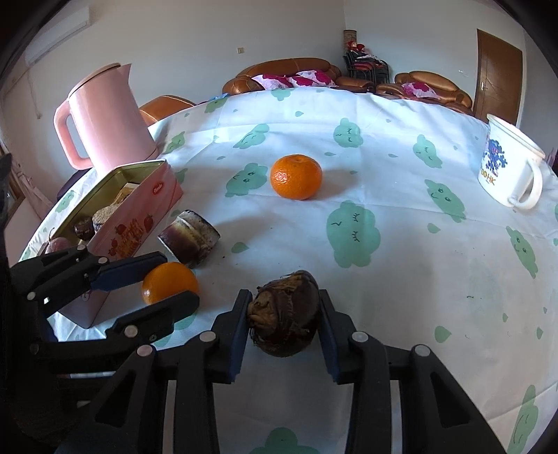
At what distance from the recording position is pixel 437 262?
130 millimetres

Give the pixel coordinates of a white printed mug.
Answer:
[509, 168]

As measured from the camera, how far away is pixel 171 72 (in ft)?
5.170

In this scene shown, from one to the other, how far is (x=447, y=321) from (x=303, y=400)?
0.334 ft

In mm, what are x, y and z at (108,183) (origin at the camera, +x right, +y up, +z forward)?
(-269, 89, 244)

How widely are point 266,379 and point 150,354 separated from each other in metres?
0.066

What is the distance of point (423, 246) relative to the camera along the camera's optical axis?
0.142 meters

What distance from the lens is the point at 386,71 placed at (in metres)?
2.608

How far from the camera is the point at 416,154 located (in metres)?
0.238

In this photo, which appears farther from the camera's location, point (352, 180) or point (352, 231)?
point (352, 180)

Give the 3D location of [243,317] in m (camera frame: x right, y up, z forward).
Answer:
(-0.018, -0.036, 0.095)

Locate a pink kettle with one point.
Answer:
(105,119)

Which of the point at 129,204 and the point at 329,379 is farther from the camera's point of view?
the point at 129,204

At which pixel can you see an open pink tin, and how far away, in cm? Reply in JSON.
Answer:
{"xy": [140, 217], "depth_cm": 18.1}

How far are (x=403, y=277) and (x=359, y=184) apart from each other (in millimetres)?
109

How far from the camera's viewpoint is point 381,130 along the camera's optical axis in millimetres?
263

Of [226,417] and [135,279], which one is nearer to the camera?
[226,417]

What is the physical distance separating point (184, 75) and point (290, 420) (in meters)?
2.774

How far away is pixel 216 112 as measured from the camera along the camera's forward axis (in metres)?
0.338

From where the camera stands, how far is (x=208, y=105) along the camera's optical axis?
347mm
